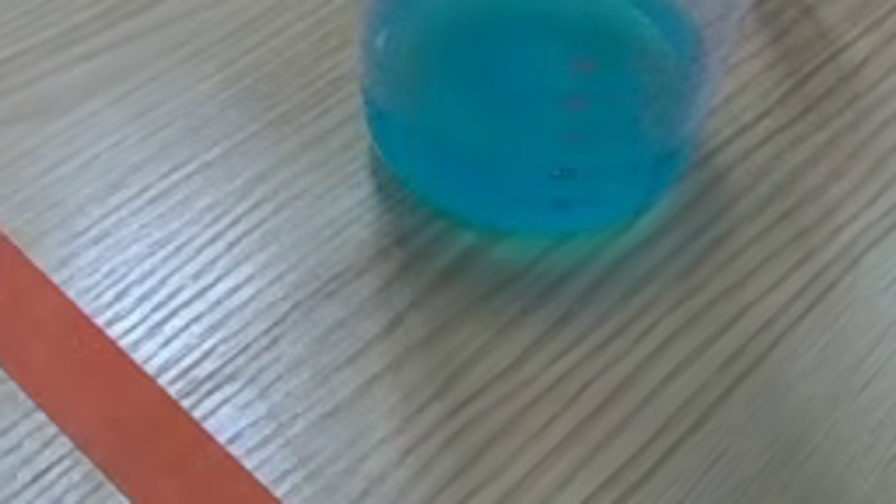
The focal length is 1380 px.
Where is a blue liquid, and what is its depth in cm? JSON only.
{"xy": [530, 96], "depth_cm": 27.1}
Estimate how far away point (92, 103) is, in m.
0.32
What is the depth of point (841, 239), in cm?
30.3
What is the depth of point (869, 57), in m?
0.35
